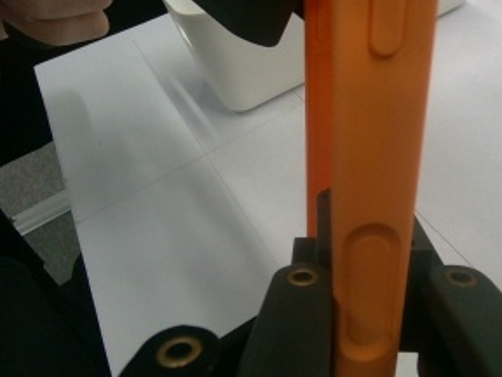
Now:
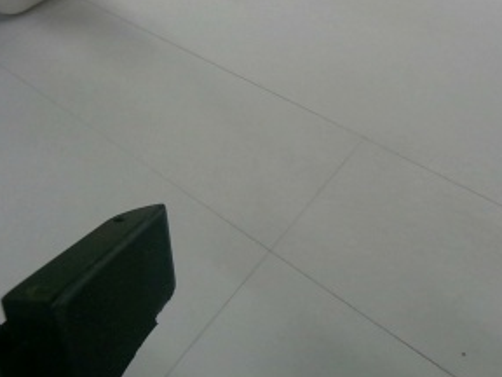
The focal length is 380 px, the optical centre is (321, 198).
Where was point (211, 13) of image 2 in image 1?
[450, 160]
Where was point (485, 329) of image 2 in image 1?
out of view
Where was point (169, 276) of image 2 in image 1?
on the gripper
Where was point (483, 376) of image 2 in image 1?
out of view
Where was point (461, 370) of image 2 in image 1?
out of view
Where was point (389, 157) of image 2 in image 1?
out of view
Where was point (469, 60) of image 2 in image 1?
out of view
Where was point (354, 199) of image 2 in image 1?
out of view
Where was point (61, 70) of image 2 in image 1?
[273, 196]
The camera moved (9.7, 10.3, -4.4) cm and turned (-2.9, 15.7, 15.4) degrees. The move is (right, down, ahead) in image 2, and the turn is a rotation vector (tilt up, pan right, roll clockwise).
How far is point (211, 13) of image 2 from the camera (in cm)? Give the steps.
In image 1: (450, 160)
Lens distortion: small
With the camera's turn undone = (450, 160) rotated by (2.9, -15.7, -15.4) degrees = (327, 125)
Shift in x = 327 - 211 = 116 px
Pixels from centre = 327 - 321 = 6 px
Depth = (focal length * move right - pixels from centre * move ahead) / shift = (380 * 9.7 - 6 * (-4.4)) / 116 = (3686 - (-26.4)) / 116 = 3712.4 / 116 = 32.0 cm
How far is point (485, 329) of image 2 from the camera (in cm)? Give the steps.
In image 1: out of view, so can't triangulate
Depth by eye: about 17.7 cm
